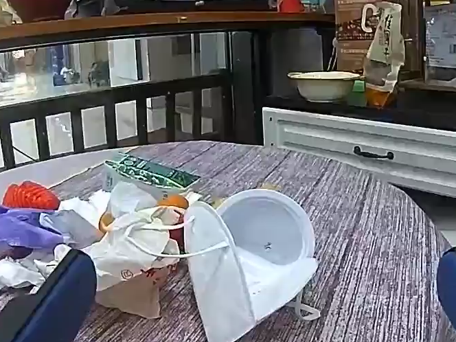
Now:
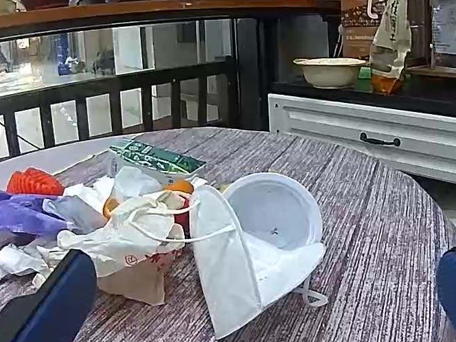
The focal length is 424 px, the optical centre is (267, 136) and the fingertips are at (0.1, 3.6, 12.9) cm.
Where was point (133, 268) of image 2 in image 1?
[129, 282]
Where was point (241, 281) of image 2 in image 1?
[235, 295]
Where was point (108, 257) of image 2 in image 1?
[104, 272]
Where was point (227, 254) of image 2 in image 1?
[221, 269]
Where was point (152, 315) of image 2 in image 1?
[147, 328]
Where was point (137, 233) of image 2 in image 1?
[133, 248]
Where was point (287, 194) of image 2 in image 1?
[280, 210]
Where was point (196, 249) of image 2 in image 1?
[191, 264]
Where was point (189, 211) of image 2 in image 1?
[183, 226]
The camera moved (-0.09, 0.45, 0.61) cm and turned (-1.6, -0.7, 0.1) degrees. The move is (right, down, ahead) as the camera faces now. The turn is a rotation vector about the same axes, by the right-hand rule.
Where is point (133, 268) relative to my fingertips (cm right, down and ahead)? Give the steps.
Same point in image 1: (129, 282)
Lens distortion: too large to triangulate
Estimated depth: about 30.7 cm
Right of the camera: about -10.5 cm
Down from the camera: about 10.3 cm
Offset = (right, down, depth) - fingertips = (-10.5, 10.3, 30.7) - (0.1, 3.6, 12.9) = (-10.6, 6.7, 17.8) cm
Between the fingers? no
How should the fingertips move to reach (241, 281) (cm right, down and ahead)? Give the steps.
Same point in image 1: (235, 295)
Lens distortion: small
With the camera's turn undone = (235, 295) rotated by (1.6, 0.7, -0.1) degrees = (241, 282)
Disparity in y = 282 - 281 = 1 px, too small to triangulate
Estimated depth: about 25.3 cm
Right of the camera: about -1.6 cm
Down from the camera: about 9.1 cm
Offset = (right, down, depth) - fingertips = (-1.6, 9.1, 25.3) - (0.1, 3.6, 12.9) = (-1.7, 5.5, 12.4) cm
Between the fingers? no
